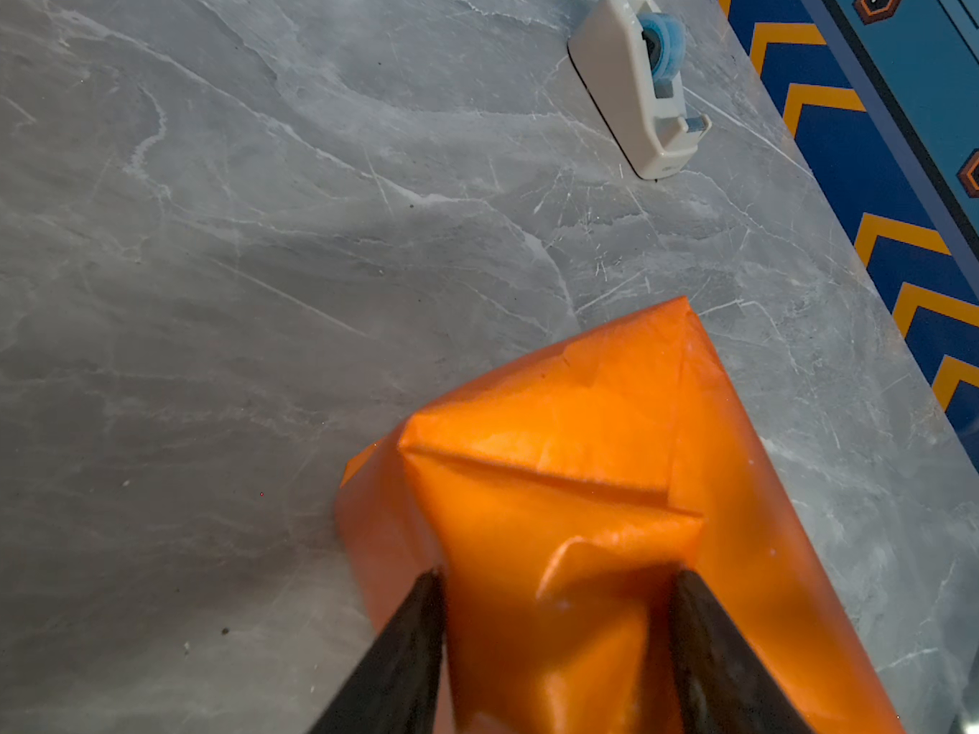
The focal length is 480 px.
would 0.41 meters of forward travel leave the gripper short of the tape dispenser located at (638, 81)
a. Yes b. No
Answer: b
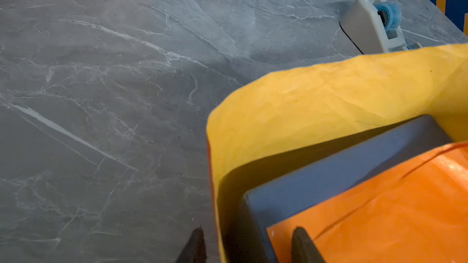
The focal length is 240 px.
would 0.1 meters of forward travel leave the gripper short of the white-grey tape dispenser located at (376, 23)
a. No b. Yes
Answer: b
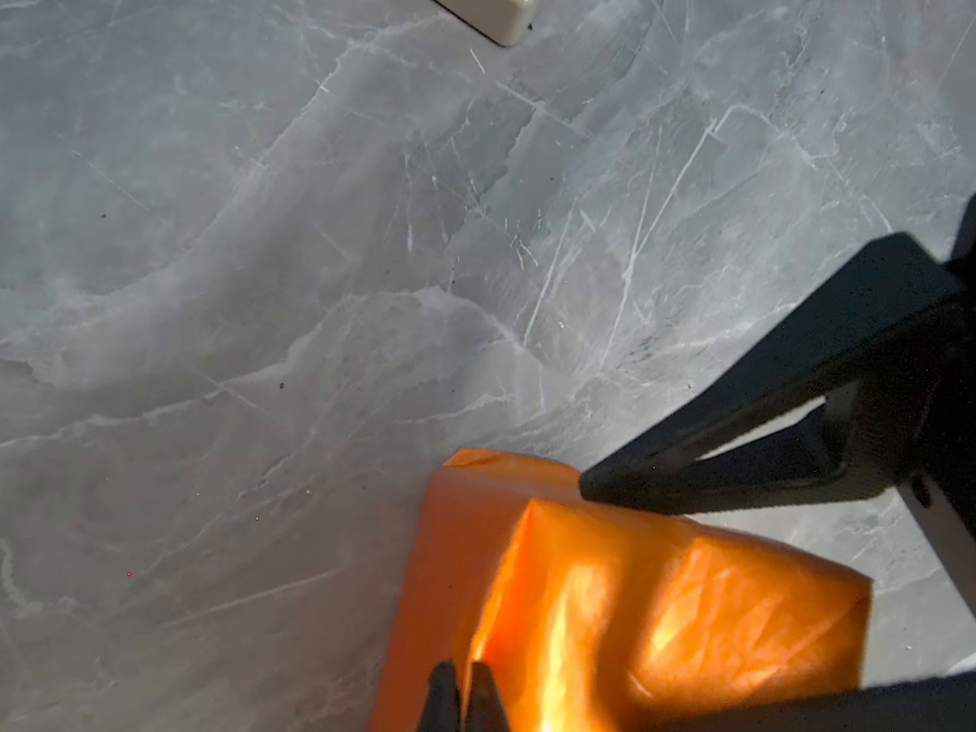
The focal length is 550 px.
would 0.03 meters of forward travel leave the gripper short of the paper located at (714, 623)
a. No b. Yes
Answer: a
